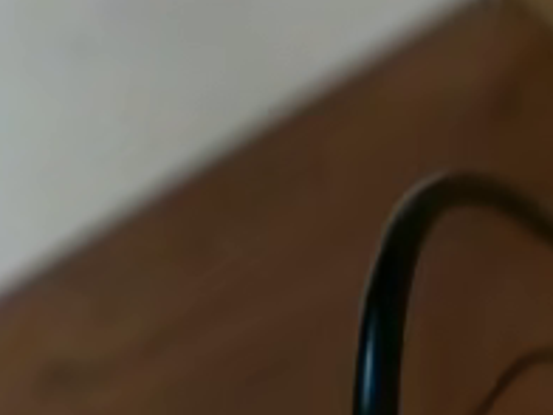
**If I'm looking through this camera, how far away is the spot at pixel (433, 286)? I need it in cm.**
roughly 53.5 cm

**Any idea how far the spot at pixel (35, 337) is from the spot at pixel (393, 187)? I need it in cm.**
roughly 24.1 cm

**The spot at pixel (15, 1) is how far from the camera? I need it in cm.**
roughly 45.6 cm

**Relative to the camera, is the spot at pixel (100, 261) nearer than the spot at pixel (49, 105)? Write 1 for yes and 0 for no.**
0

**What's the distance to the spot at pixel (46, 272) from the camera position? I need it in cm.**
roughly 59.1 cm

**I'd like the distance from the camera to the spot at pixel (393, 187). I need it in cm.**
roughly 58.0 cm

